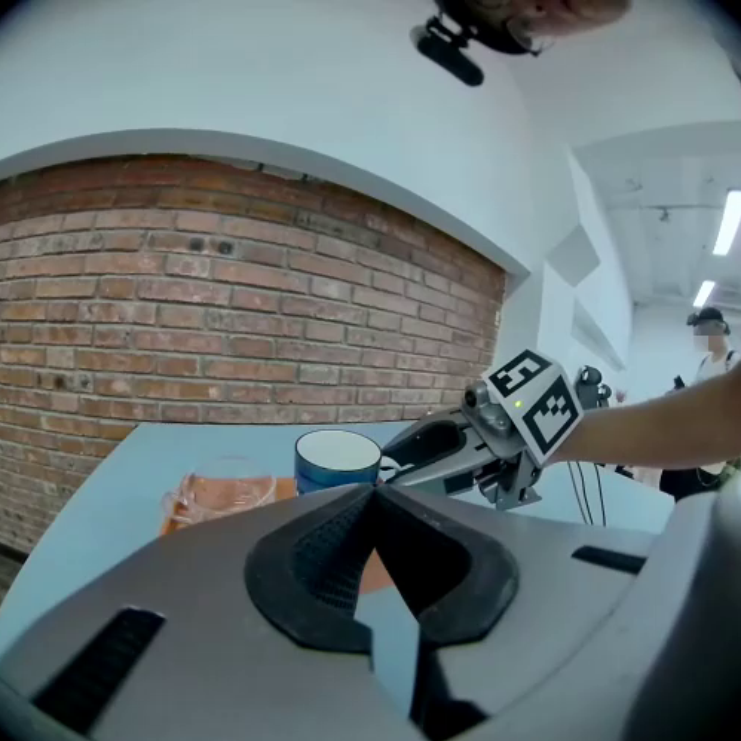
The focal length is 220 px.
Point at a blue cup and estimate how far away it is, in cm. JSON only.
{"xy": [328, 458], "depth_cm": 17.1}
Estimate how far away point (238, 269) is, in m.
0.46
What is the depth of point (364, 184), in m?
0.47
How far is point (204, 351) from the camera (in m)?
0.46
